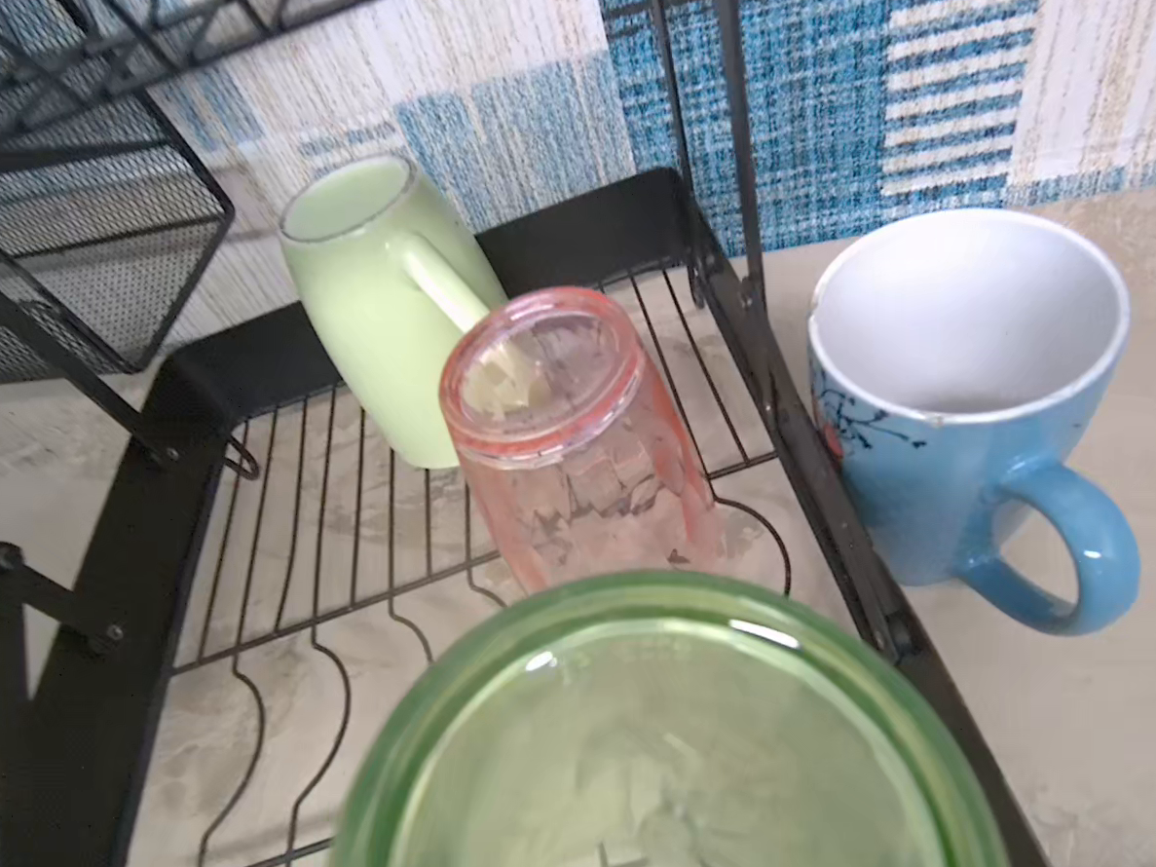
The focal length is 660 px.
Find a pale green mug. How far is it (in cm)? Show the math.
Position in the image: (387, 262)
Endpoints: (329, 354), (488, 264)
Size in pixels = sqrt((488 - 329)**2 + (354 - 264)**2) = 183 px
Real size ~ 7.3 cm
Depth = focal length * real size / size in pixels = 660 * 7.3 / 183 = 26.3 cm
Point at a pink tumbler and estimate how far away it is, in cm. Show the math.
Position in the image: (581, 470)
Endpoints: (473, 497), (675, 407)
Size in pixels = sqrt((675 - 473)**2 + (497 - 407)**2) = 221 px
Real size ~ 6.8 cm
Depth = focal length * real size / size in pixels = 660 * 6.8 / 221 = 20.3 cm
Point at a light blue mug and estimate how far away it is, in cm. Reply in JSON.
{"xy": [971, 311], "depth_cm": 21.8}
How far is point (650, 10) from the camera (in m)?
0.332
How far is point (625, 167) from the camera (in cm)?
39.2
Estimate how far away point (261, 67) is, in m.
0.365
